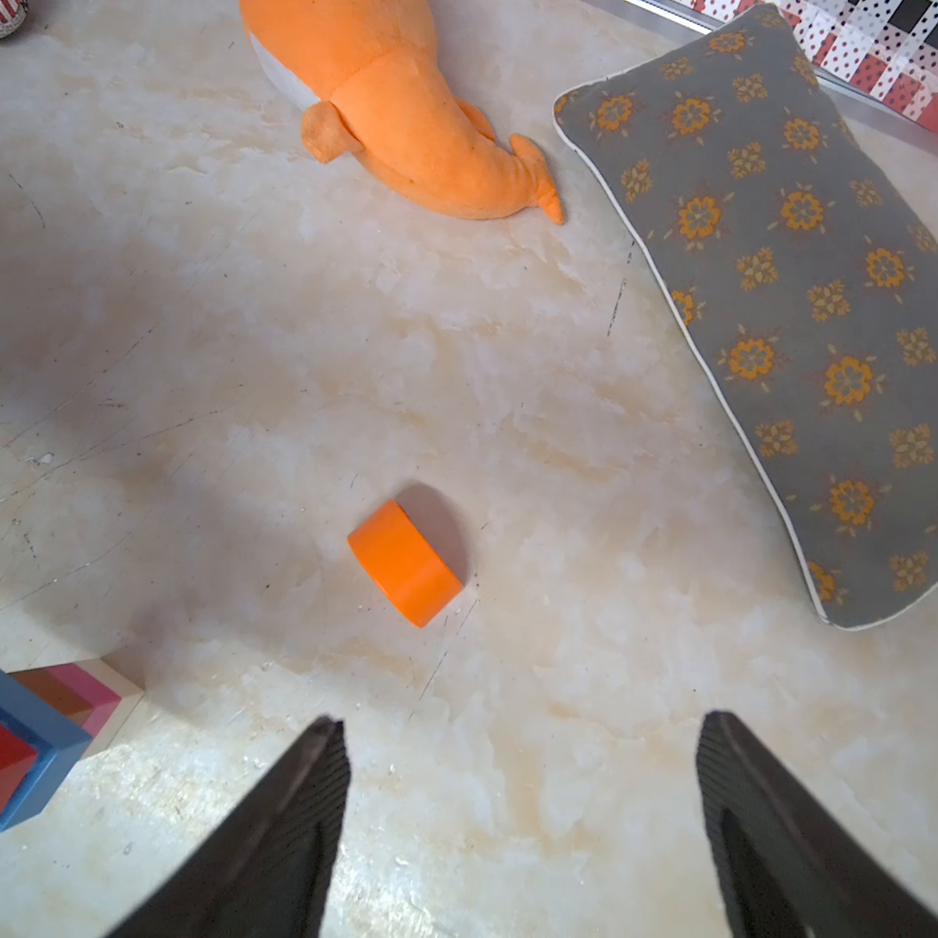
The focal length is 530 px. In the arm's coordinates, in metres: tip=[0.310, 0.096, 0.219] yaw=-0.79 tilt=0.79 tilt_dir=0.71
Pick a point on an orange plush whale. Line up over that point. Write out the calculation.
Orange plush whale: pixel (348, 56)
Where the gripper would land: (493, 685)
Error right in the image ≈ -0.094 m
Error up in the image ≈ 0.318 m
Image right, in the arm's axes = (cos(yaw), sin(yaw)) = (cos(-0.79), sin(-0.79)) = (0.704, -0.710)
Image up, in the arm's axes = (-sin(yaw), cos(yaw)) = (0.710, 0.704)
Move = error right × image right + error up × image up = -0.094 × (0.704, -0.710) + 0.318 × (0.710, 0.704) = (0.160, 0.291) m
New position = tip + move = (0.310, 0.096) + (0.160, 0.291) = (0.470, 0.387) m
Distance to move = √(0.160² + 0.291²) = 0.332 m
Lined up to begin with (within 0.02 m)? 0.332 ≥ 0.02, so no
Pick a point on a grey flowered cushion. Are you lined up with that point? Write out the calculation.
Grey flowered cushion: pixel (915, 457)
Where the gripper would land: (493, 685)
Error right in the image ≈ 0.222 m
Error up in the image ≈ 0.111 m
Image right, in the arm's axes = (cos(yaw), sin(yaw)) = (cos(-0.79), sin(-0.79)) = (0.704, -0.710)
Image up, in the arm's axes = (-sin(yaw), cos(yaw)) = (0.710, 0.704)
Move = error right × image right + error up × image up = 0.222 × (0.704, -0.710) + 0.111 × (0.710, 0.704) = (0.235, -0.079) m
New position = tip + move = (0.310, 0.096) + (0.235, -0.079) = (0.545, 0.017) m
Distance to move = √(0.235² + (-0.079)²) = 0.248 m
Lined up (within 0.02 m)? 0.248 ≥ 0.02, so no
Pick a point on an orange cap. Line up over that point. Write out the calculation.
Orange cap: pixel (410, 574)
Where the gripper would land: (493, 685)
Error right in the image ≈ -0.044 m
Error up in the image ≈ 0.051 m
Image right, in the arm's axes = (cos(yaw), sin(yaw)) = (cos(-0.79), sin(-0.79)) = (0.704, -0.710)
Image up, in the arm's axes = (-sin(yaw), cos(yaw)) = (0.710, 0.704)
Move = error right × image right + error up × image up = -0.044 × (0.704, -0.710) + 0.051 × (0.710, 0.704) = (0.005, 0.067) m
New position = tip + move = (0.310, 0.096) + (0.005, 0.067) = (0.315, 0.163) m
Distance to move = √(0.005² + 0.067²) = 0.067 m
Lined up to begin with (within 0.02 m)? 0.067 ≥ 0.02, so no
